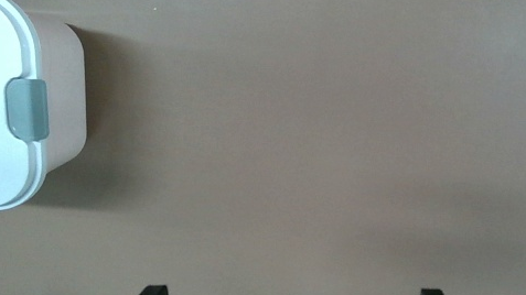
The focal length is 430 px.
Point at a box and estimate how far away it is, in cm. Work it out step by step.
Pixel: (27, 115)
Endpoints: (28, 15), (28, 198)
Size in pixels = 198 − 15 = 183 px
Actual size ≈ 19.8 cm
Depth = focal length × actual size / size in pixels = 430 × 19.8 / 183 = 46.5 cm
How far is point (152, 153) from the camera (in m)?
0.61
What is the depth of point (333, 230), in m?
0.63
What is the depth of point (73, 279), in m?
0.65
